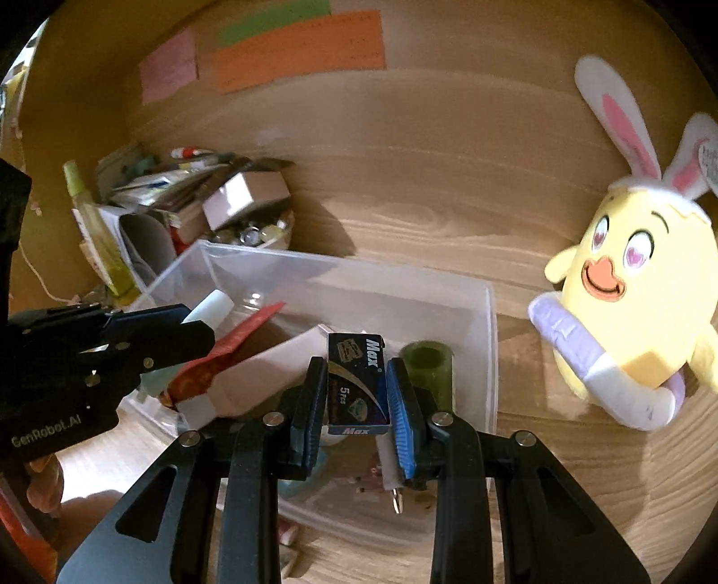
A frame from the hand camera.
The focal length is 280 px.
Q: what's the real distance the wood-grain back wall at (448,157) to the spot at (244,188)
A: 197 millimeters
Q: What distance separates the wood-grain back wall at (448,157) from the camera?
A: 222 millimeters
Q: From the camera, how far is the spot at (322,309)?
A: 241 millimeters
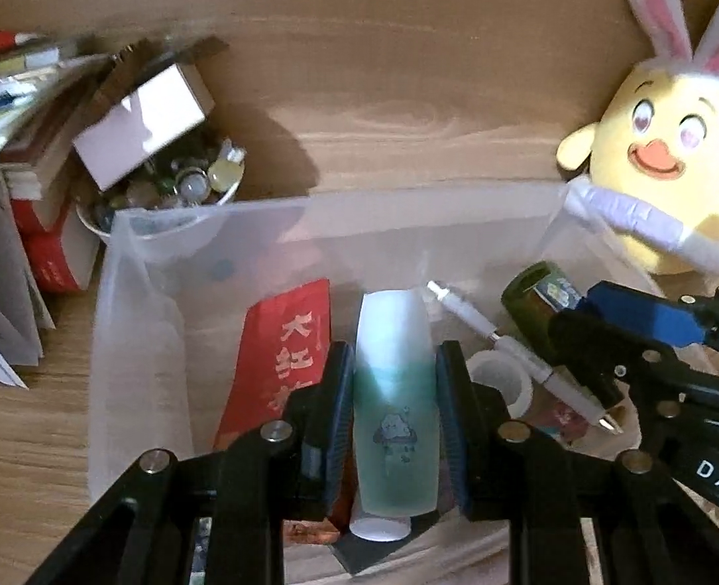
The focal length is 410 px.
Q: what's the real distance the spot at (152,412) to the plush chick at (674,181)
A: 346 millimeters
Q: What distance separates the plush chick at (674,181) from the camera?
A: 218 millimeters
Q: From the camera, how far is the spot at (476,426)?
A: 83 millimeters
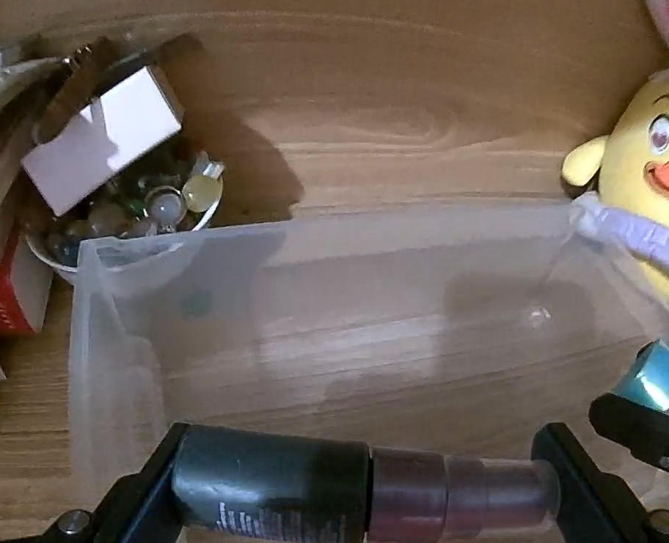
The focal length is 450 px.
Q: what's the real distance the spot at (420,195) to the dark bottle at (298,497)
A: 287 millimeters
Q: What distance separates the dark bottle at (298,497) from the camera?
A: 85 millimeters
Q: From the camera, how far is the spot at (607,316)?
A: 221 millimeters
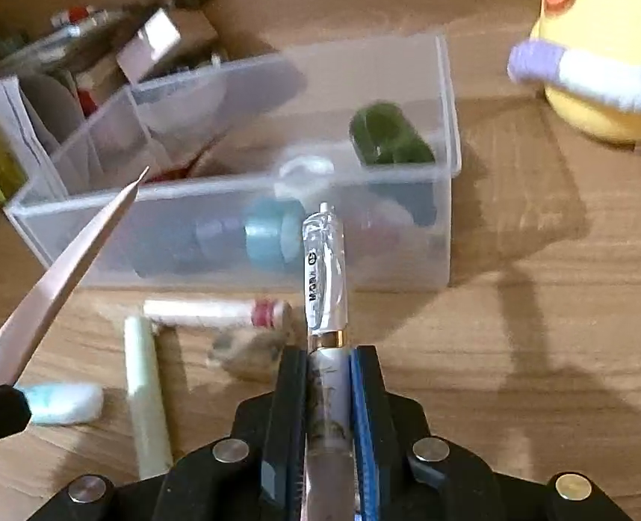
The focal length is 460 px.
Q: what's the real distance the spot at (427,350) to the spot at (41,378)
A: 224 millimeters
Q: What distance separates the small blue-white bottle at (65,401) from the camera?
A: 206 millimeters
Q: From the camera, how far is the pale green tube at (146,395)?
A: 201 millimeters
